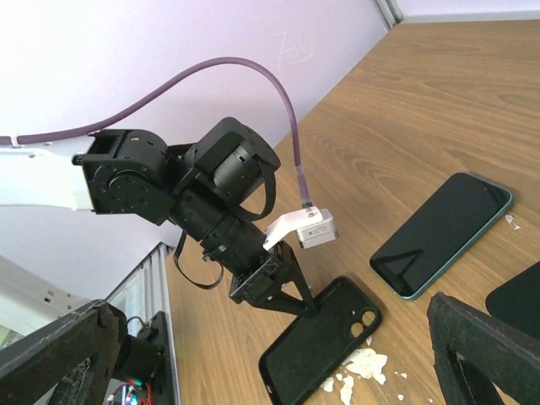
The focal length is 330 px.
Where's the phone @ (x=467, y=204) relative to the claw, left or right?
right

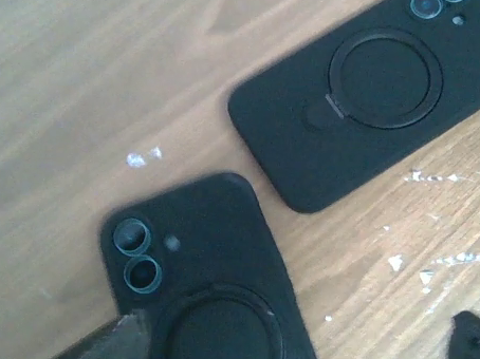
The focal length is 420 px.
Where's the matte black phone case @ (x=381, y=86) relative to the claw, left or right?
right

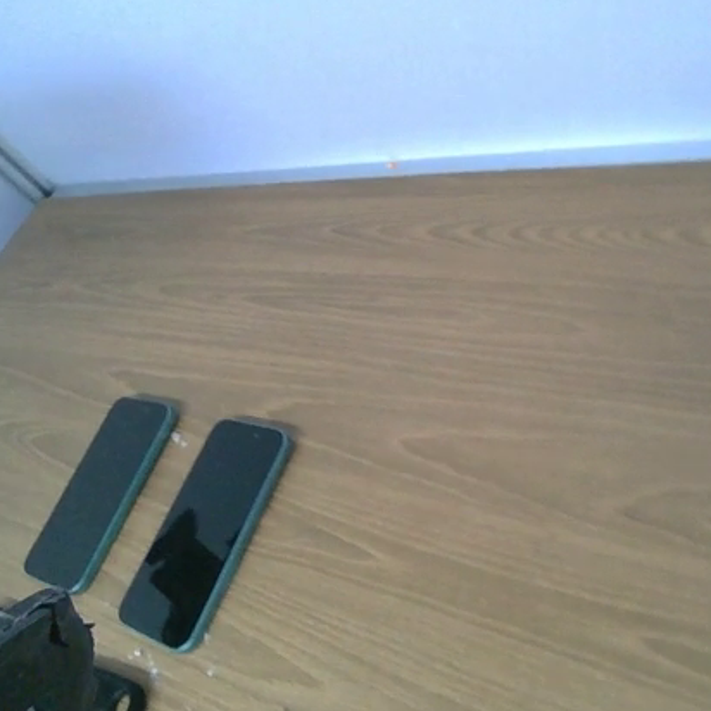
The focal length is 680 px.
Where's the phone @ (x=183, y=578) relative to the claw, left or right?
left

